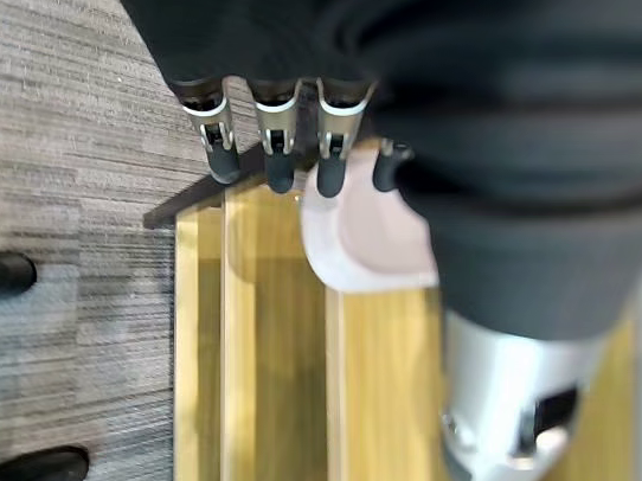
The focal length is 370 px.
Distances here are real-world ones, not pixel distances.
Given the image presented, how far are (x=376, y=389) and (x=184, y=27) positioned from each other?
0.22 m

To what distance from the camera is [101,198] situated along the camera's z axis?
56.3cm

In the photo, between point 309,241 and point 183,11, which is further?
point 309,241

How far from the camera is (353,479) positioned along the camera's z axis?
8.48 inches

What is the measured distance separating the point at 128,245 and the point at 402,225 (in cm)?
49.9

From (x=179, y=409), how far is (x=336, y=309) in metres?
0.42

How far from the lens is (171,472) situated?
593 mm

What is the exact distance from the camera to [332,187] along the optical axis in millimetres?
166

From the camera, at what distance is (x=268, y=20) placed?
0.06 meters

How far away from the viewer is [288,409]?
15.69 inches

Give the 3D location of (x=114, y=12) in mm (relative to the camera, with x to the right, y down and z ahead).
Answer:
(-317, -351, 584)

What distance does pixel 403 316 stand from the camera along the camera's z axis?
0.792 ft

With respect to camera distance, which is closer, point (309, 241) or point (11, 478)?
point (309, 241)

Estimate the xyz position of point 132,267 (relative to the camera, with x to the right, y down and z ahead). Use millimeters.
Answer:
(-291, 42, 579)

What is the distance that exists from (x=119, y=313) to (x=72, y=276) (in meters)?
0.08

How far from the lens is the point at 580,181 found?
0.146ft

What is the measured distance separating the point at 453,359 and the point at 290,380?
0.36m

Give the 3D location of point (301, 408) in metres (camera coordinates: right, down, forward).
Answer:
(-0.021, 0.186, 0.406)

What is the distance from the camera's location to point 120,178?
57.6cm

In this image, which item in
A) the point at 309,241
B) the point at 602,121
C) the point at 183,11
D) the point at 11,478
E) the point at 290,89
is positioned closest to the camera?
the point at 602,121

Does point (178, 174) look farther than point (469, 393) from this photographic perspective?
Yes

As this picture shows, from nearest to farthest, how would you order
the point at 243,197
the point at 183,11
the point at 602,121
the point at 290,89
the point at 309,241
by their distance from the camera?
the point at 602,121
the point at 183,11
the point at 290,89
the point at 309,241
the point at 243,197

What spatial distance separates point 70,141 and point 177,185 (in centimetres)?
15.2
